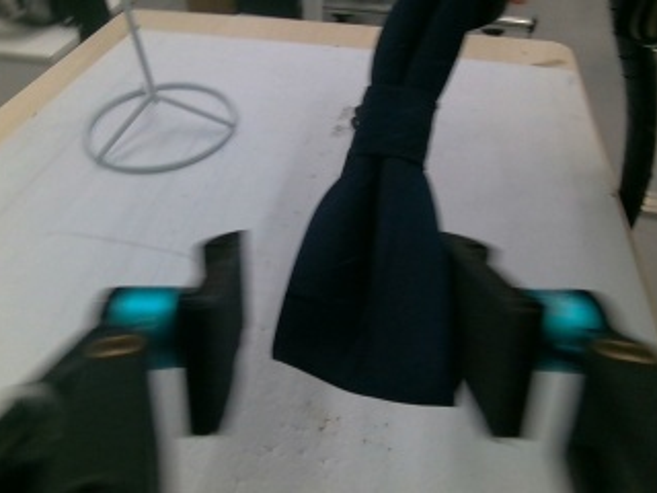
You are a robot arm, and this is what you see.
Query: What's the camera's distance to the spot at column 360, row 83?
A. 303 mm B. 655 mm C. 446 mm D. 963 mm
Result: C.
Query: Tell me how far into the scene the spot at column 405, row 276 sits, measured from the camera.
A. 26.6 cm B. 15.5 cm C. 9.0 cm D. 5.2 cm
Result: C.
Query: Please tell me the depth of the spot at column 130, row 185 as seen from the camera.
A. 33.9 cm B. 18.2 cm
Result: A.
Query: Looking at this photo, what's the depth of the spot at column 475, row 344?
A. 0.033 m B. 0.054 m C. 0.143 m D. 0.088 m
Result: D.
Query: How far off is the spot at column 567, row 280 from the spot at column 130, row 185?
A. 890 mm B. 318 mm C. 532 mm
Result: B.
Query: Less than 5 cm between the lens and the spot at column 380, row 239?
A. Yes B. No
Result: B.
